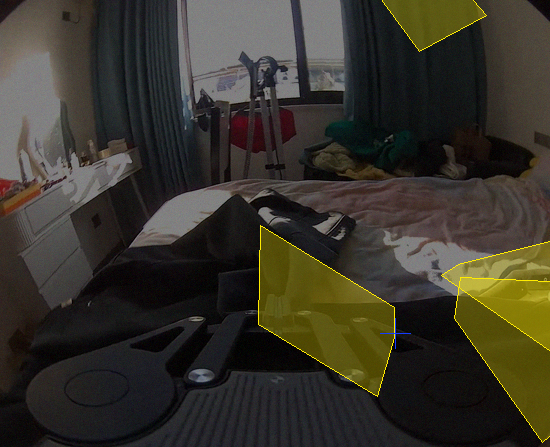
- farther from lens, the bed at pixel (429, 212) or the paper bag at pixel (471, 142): The paper bag
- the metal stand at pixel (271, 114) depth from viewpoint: 114.9 cm
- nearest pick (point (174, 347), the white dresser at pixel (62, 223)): Point (174, 347)
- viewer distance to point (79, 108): 126.6 cm
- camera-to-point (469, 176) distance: 107.9 cm
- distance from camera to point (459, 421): 3.6 cm
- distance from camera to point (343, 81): 146.6 cm
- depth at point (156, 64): 133.5 cm
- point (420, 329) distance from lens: 24.2 cm
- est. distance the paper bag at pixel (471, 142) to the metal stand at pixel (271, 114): 140.8 cm
